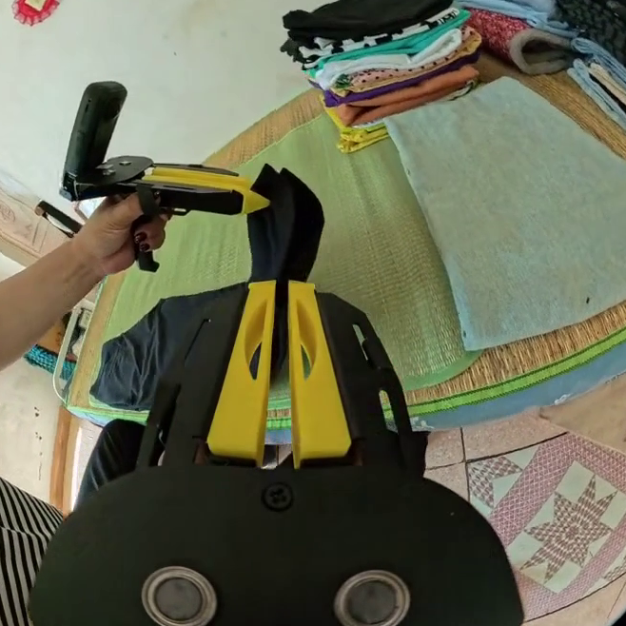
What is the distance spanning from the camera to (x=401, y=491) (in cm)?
5.0

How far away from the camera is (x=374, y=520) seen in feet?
0.147

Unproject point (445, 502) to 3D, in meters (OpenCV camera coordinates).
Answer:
(0.031, 0.042, 0.048)

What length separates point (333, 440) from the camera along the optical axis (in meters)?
0.065

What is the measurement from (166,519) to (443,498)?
58mm

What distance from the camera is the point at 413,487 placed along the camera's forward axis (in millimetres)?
51

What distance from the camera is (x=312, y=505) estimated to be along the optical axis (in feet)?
0.153

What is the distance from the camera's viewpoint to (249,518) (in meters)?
0.043

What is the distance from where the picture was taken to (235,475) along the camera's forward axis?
5.0 centimetres

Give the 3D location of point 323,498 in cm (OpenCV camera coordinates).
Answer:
(0.3, 3.8, 4.8)

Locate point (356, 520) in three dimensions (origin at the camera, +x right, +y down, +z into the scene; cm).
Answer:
(1.0, 4.1, 4.5)

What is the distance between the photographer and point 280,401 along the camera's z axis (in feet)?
1.213

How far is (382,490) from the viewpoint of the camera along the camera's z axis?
50 mm
